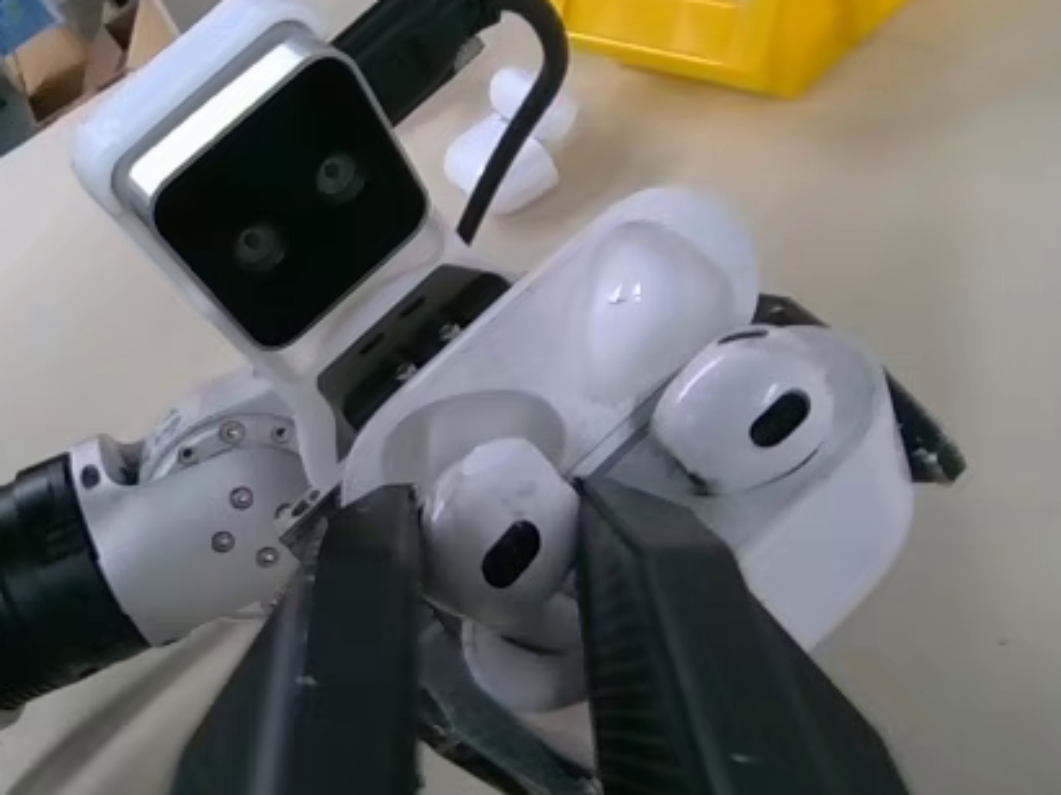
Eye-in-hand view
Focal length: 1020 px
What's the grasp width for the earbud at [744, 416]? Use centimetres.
1.8 cm.
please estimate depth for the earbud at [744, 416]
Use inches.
4.2 in.
